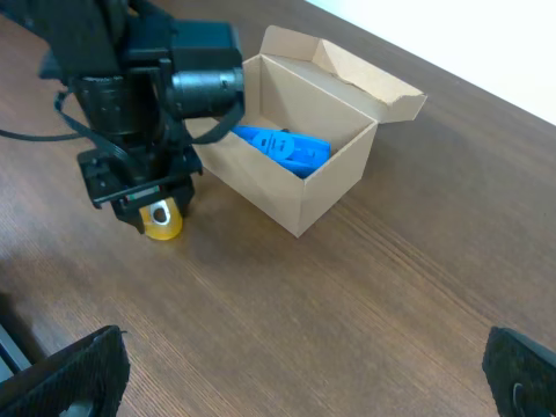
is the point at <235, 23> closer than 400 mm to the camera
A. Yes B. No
B. No
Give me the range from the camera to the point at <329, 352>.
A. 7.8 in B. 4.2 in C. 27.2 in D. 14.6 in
D. 14.6 in
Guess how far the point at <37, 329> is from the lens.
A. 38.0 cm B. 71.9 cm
A. 38.0 cm
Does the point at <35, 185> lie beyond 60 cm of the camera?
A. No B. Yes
A. No
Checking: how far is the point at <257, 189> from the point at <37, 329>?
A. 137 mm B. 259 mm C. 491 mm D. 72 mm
B. 259 mm
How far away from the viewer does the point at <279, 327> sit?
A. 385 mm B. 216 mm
A. 385 mm
